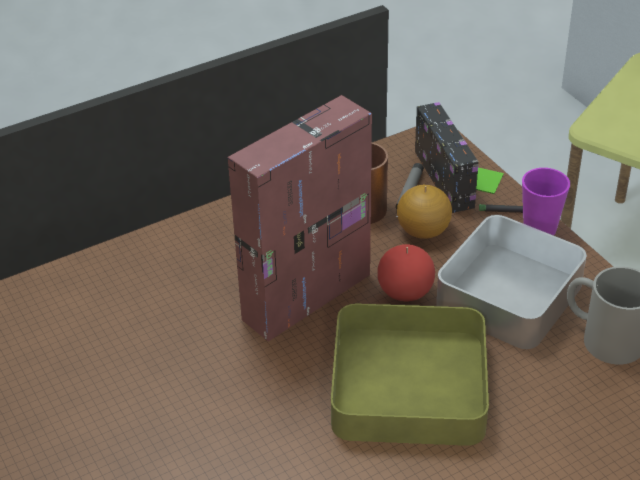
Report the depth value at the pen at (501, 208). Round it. 6 feet
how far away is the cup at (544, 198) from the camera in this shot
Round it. 6 feet
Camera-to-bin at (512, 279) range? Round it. 6 feet
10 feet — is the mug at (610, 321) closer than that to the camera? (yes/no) yes
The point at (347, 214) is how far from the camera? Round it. 6 feet
